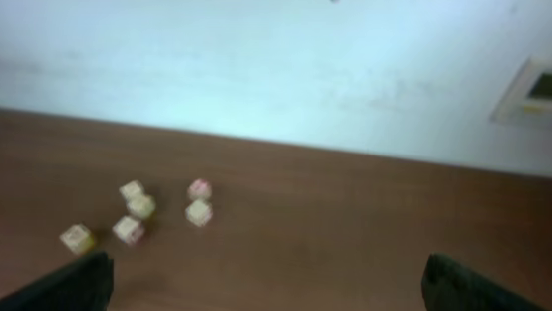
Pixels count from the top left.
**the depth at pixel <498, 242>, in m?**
It's about 0.600 m away.

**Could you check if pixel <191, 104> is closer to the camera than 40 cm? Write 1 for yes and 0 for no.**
0

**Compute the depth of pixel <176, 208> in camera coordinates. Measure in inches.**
It's 24.4 in away.

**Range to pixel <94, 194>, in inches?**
About 24.9 in from the camera.

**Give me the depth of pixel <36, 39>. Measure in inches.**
Roughly 25.9 in from the viewpoint.

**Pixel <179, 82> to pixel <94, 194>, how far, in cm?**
roughly 28.8 cm

